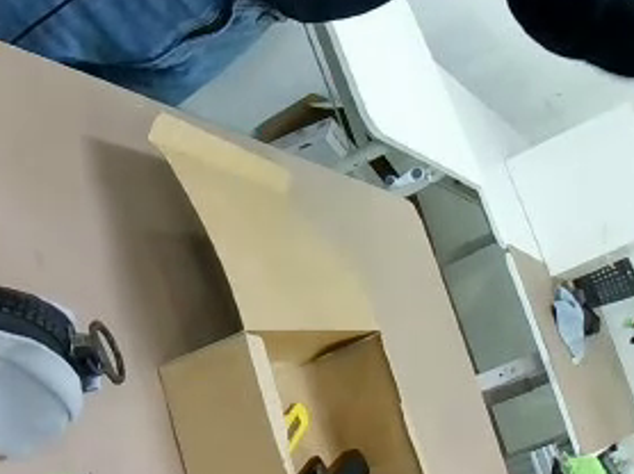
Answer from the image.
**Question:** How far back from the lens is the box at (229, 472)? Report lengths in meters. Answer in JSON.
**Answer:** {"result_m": 0.579}

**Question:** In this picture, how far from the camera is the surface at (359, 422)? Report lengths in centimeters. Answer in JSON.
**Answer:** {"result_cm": 79.1}

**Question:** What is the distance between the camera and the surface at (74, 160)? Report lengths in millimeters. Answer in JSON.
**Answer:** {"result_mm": 634}

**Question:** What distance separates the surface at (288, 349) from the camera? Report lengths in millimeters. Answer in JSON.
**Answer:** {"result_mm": 735}

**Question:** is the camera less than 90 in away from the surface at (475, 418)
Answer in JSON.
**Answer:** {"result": true}

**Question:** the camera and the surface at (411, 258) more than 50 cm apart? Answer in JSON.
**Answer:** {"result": true}

